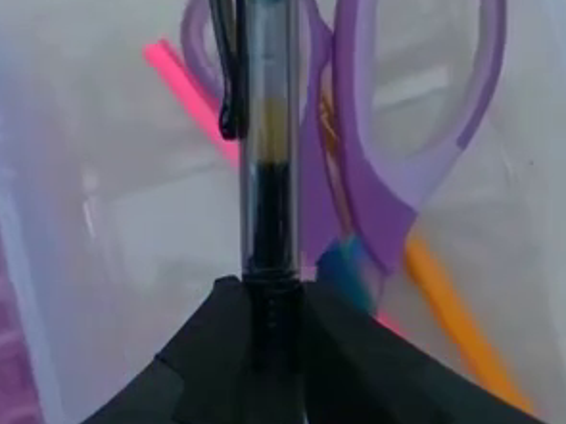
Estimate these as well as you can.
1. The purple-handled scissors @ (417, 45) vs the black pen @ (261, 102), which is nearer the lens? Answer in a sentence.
Of the purple-handled scissors @ (417, 45) and the black pen @ (261, 102), the one in front from the camera's view is the black pen.
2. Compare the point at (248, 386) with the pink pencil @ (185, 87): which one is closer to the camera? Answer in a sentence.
Between the pink pencil @ (185, 87) and the point at (248, 386), the nearer to the camera turns out to be the point at (248, 386).
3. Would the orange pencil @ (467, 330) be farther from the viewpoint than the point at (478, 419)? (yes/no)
Yes.
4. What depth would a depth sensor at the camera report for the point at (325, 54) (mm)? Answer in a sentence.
Looking through the camera, the point at (325, 54) is about 148 mm away.
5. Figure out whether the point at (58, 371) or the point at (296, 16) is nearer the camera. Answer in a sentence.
Between the point at (296, 16) and the point at (58, 371), the one that comes first in depth is the point at (296, 16).
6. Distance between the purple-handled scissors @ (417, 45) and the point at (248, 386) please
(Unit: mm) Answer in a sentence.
The 3D distance between the purple-handled scissors @ (417, 45) and the point at (248, 386) comes to 116 mm.
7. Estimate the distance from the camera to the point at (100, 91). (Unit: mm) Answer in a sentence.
From the viewpoint of this photo, the point at (100, 91) is 174 mm away.
